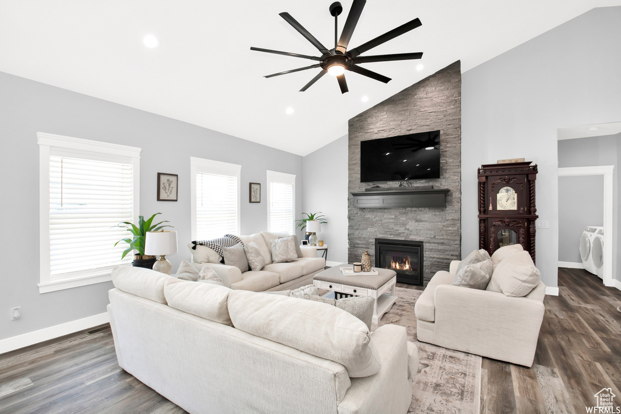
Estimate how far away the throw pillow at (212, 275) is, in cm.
225.2
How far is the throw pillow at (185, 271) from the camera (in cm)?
230.5
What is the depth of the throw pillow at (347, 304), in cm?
147.3
